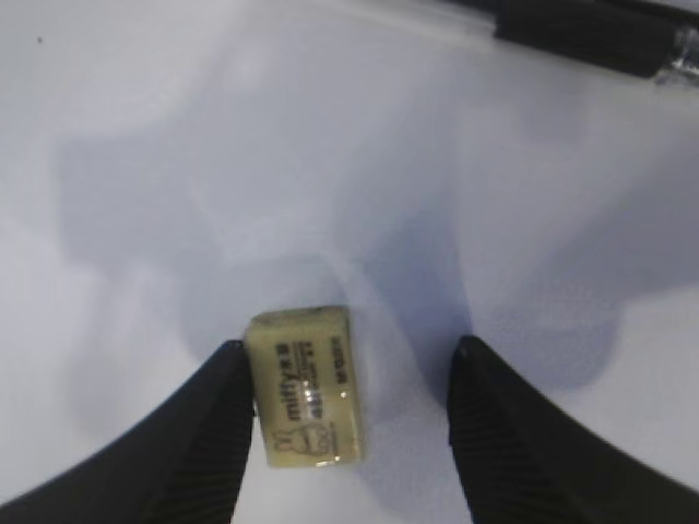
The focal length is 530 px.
### lateral delta fingertips to the eraser
Use centimetres.
Left 1.0 cm.

### Please report the up or down distance, in the wrist camera image, between the gripper's pointing line and the eraser. Use centimetres.
Up 0.6 cm.

### distance camera the eraser
Use centimetres.
11.2 cm.

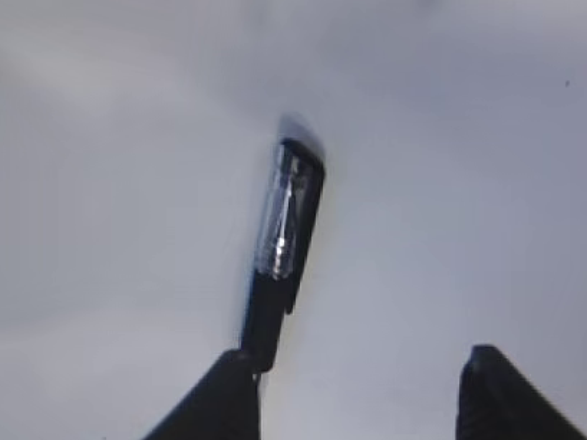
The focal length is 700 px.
### lateral delta fingertips to the pen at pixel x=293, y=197
Use centimetres.
Left 1.5 cm.

### Please report the up or down distance, in the wrist camera image, between the gripper's pointing line and the pen. Use centimetres.
Up 0.3 cm.

### distance camera the pen
Use centimetres.
18.3 cm.

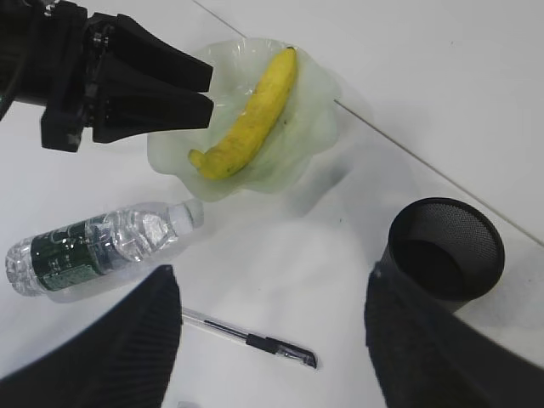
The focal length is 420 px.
### lateral delta fingertips to the banana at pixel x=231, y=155
Use centimetres.
Left 3.5 cm.

### distance camera the banana
Use centimetres.
45.1 cm.

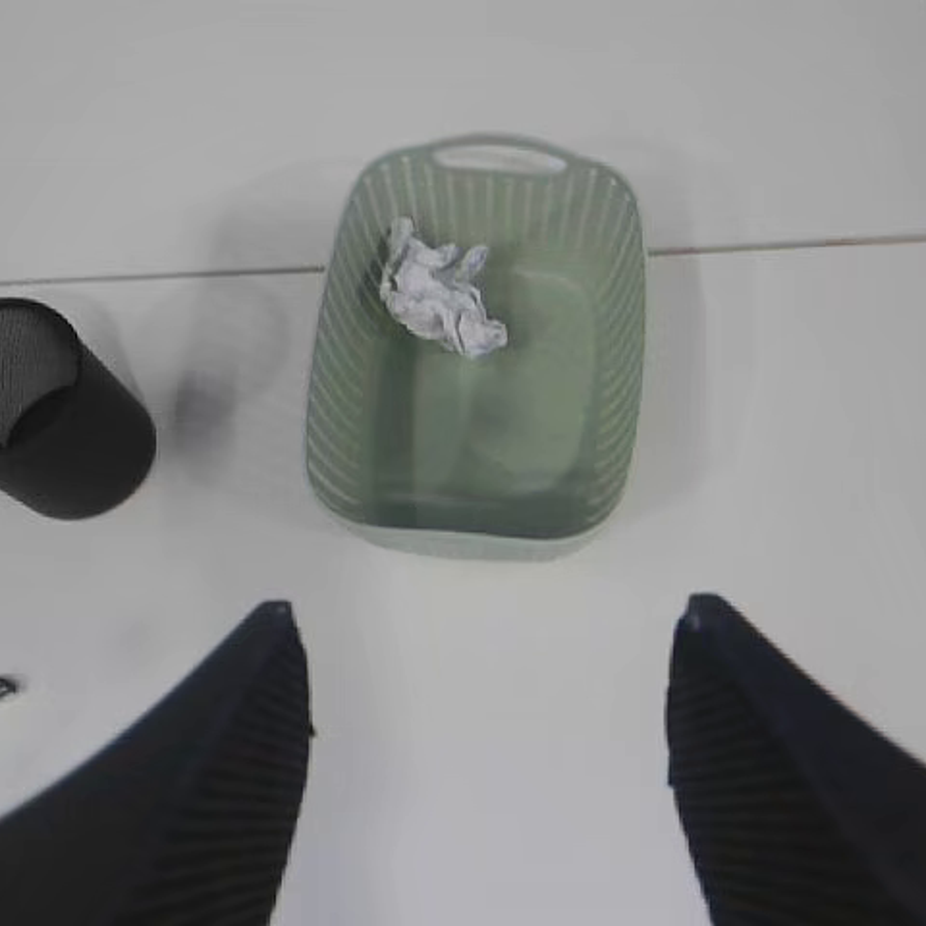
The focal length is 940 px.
### lateral delta fingertips to the basket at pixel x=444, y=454
Use centimetres.
Left 1.4 cm.

### distance camera the basket
Use centimetres.
52.2 cm.

